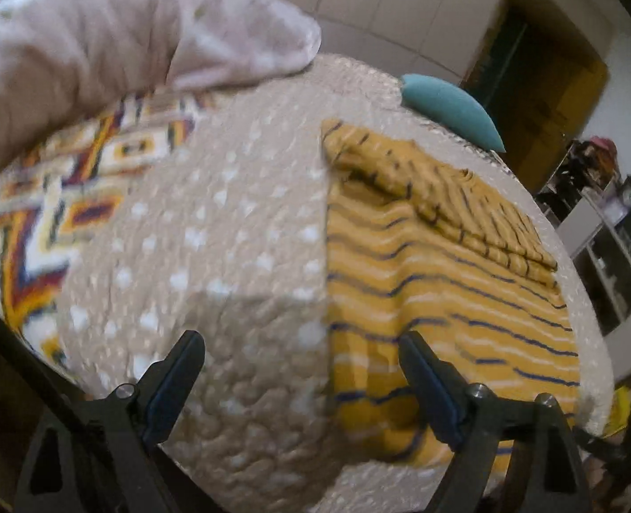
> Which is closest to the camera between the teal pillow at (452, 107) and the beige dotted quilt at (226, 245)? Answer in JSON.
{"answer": "beige dotted quilt"}
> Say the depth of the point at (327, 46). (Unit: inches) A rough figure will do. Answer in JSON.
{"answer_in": 65}
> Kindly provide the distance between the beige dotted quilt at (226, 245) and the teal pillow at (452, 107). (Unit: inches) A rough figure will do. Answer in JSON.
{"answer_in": 35}
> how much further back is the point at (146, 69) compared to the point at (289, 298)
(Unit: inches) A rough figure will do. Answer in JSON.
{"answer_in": 6}
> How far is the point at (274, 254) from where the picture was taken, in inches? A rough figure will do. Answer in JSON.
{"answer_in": 8}
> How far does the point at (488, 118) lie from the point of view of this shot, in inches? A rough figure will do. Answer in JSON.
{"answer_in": 29}
